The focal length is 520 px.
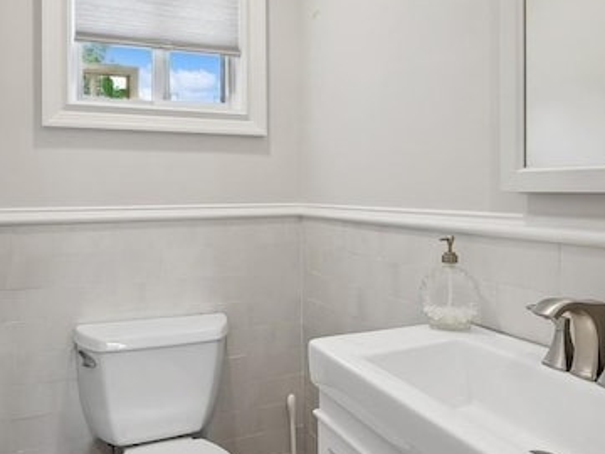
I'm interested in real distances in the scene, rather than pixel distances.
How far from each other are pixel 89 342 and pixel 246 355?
0.61 meters

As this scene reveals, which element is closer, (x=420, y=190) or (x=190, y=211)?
(x=420, y=190)

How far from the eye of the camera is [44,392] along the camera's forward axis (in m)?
1.78

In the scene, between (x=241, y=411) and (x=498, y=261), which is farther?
(x=241, y=411)

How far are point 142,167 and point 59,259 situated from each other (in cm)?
42

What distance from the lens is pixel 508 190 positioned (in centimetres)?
116

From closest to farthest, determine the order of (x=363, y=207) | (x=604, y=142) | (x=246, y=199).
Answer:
(x=604, y=142) < (x=363, y=207) < (x=246, y=199)

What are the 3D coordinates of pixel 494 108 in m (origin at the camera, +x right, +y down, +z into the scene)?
(0.45, -0.28, 1.21)

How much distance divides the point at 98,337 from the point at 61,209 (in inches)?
17.8

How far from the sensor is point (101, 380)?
5.47 ft

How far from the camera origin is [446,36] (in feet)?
4.41

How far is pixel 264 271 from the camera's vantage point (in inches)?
81.9

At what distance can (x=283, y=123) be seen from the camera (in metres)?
2.10

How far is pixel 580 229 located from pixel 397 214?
598 mm

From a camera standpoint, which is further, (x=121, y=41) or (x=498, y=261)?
(x=121, y=41)

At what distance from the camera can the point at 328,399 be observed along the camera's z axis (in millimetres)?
1105

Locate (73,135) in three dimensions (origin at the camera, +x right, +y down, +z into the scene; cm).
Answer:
(-79, -32, 178)

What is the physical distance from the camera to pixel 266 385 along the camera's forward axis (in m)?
2.11

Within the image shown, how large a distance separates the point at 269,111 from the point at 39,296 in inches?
42.1

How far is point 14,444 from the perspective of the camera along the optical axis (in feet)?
5.78

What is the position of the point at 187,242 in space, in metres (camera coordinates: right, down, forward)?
(-0.43, 0.05, 1.95)

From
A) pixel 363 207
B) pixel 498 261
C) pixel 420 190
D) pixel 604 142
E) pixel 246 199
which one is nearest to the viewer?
pixel 604 142

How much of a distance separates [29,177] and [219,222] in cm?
67
